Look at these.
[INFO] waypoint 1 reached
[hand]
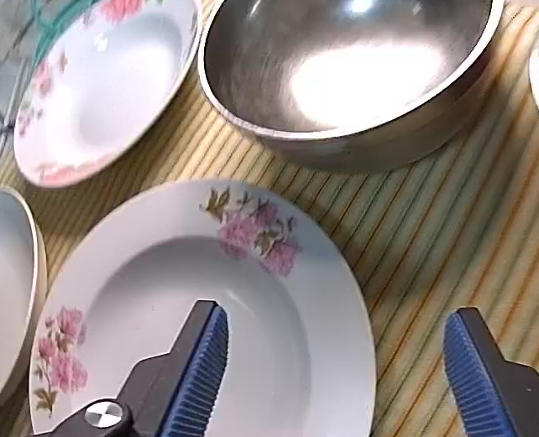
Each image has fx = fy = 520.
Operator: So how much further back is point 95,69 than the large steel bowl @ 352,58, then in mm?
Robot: About 136 millimeters
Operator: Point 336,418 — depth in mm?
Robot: About 197 millimeters
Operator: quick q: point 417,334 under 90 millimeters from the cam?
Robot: Nope
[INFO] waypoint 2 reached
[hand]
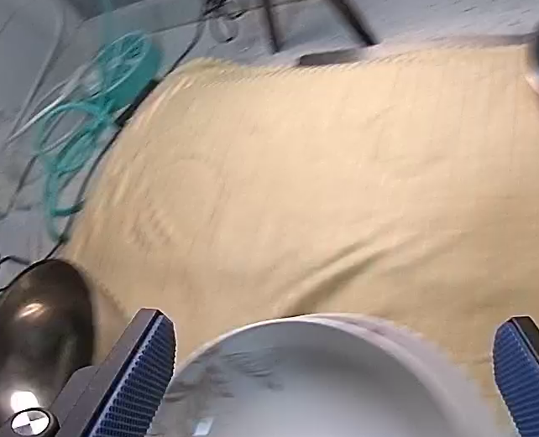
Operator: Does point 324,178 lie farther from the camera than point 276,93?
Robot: Nope
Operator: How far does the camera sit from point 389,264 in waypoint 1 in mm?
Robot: About 233 millimeters
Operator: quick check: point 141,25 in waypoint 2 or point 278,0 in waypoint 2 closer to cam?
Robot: Point 278,0 in waypoint 2
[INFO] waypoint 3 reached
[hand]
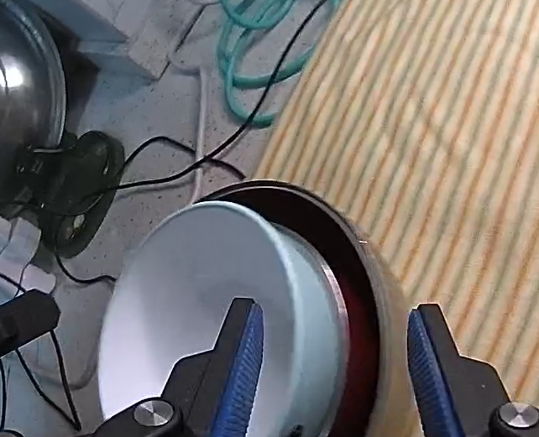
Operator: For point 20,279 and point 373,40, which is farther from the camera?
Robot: Point 20,279
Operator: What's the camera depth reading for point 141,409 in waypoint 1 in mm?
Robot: About 82 millimeters
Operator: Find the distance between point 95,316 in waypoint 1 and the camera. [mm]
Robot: About 280 millimeters
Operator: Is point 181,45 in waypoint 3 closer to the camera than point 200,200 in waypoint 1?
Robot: Nope
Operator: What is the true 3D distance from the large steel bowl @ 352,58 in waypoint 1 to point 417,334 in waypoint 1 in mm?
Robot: About 143 millimeters
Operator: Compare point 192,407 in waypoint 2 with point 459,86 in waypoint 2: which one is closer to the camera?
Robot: Point 192,407 in waypoint 2
